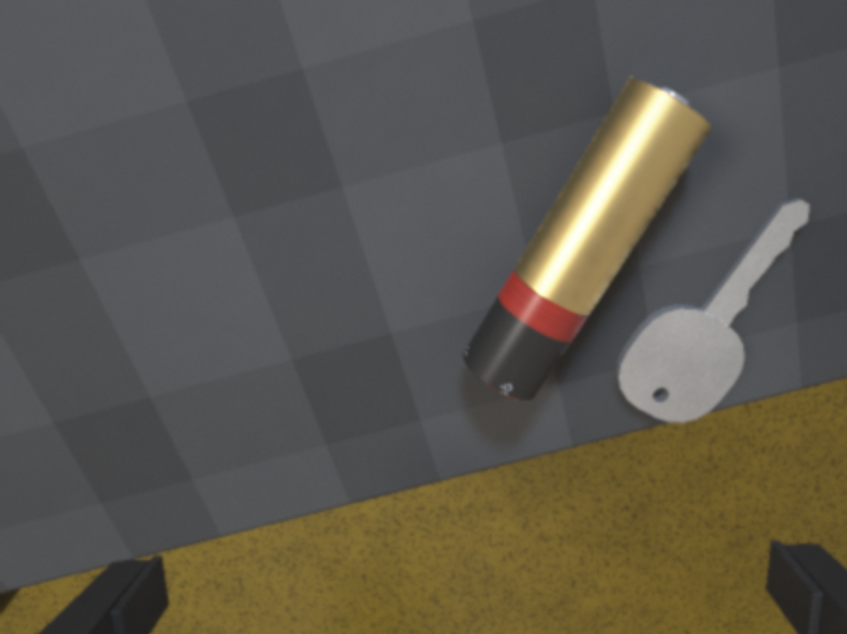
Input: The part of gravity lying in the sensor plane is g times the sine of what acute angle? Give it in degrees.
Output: 21
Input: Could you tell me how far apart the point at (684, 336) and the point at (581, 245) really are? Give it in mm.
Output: 41
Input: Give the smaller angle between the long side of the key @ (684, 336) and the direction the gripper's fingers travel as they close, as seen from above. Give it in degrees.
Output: 59
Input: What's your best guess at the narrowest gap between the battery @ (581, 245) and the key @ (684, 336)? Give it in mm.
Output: 17
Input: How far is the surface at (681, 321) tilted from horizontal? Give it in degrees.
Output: 0
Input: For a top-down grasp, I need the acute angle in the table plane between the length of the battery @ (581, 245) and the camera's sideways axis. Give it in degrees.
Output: 62
